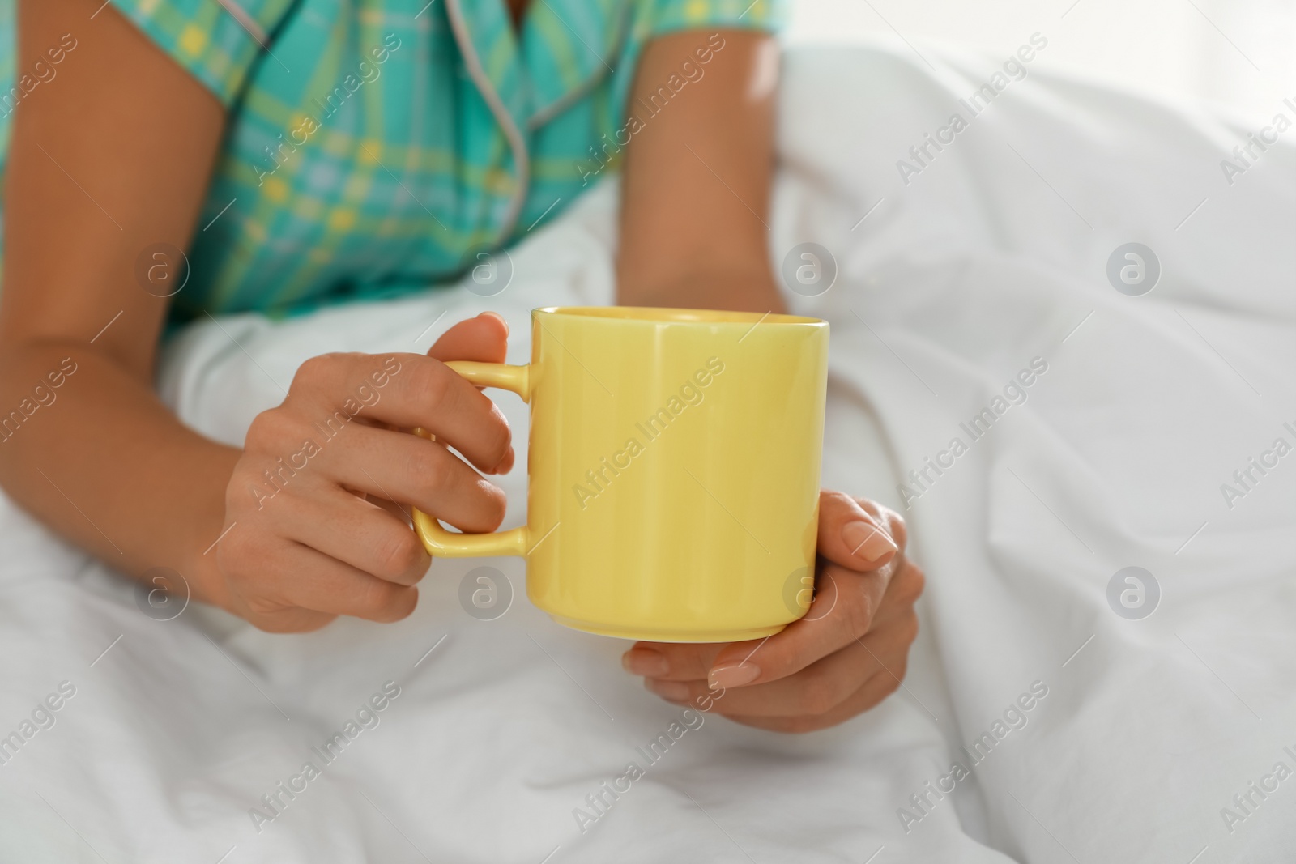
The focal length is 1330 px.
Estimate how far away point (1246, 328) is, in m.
0.514
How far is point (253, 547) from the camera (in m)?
0.420
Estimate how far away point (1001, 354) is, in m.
0.551
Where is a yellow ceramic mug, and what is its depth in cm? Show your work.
Location: (667, 470)
Edges: (573, 626), (756, 315)
Apparent size = sqrt((756 - 573)**2 + (626 - 315)**2) = 361 px
Real size ~ 10.3 cm
Distance from the camera = focal length * real size / apparent size = 1330 * 10.3 / 361 = 37.9 cm
